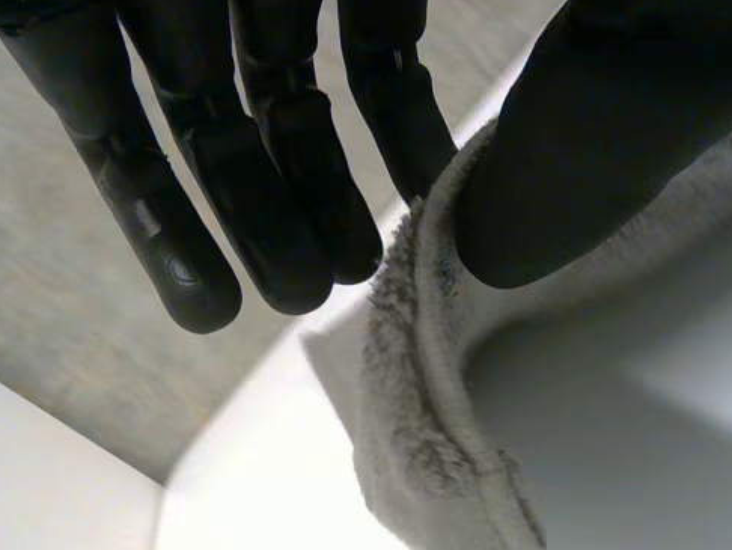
farther item, the spot at pixel (222,400) vs the spot at pixel (523,422): The spot at pixel (222,400)
the spot at pixel (45,149) camera distance: 55 cm
lens-to-spot at pixel (579,389) distance: 22 cm
the spot at pixel (106,434) depth from viewpoint: 60 cm
